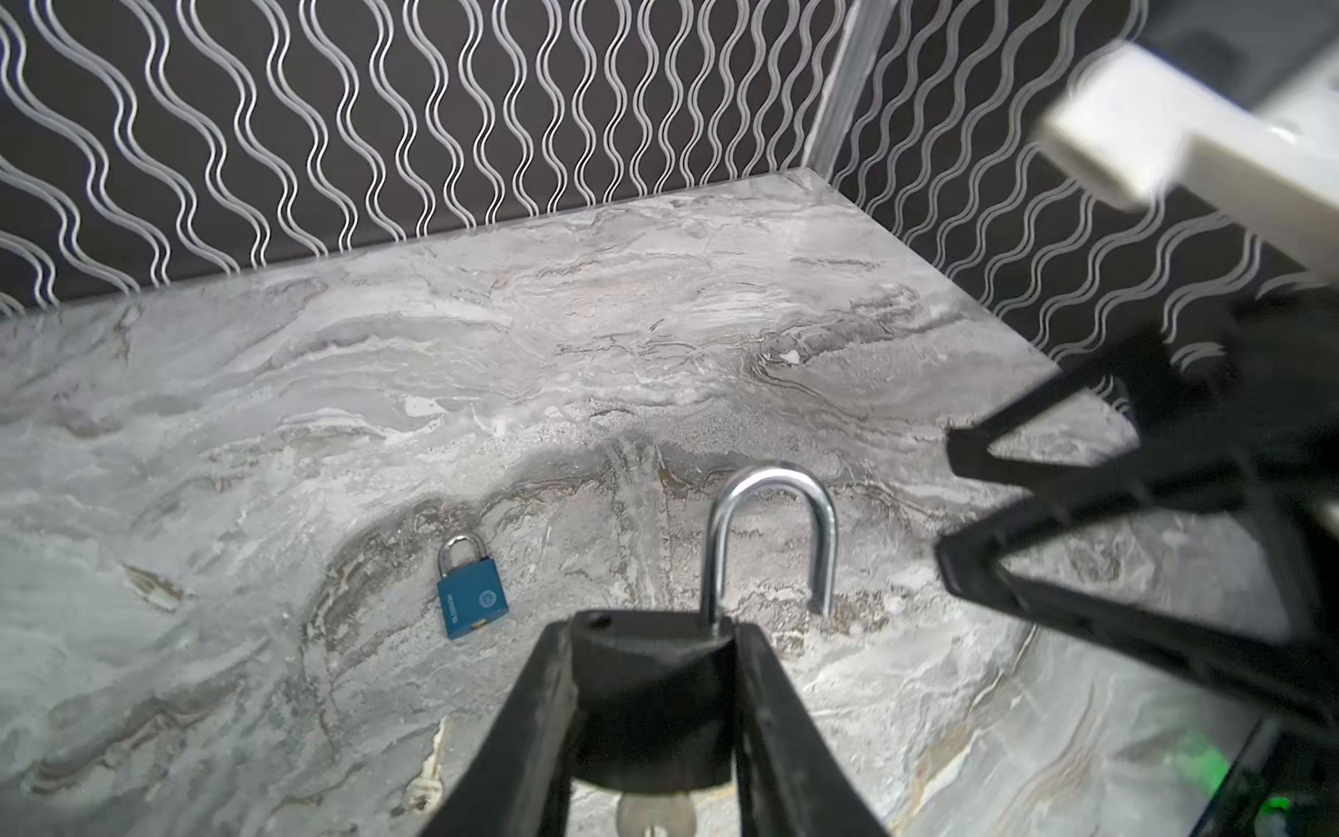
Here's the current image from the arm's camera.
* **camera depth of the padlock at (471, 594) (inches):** 12
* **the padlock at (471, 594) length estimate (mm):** 67
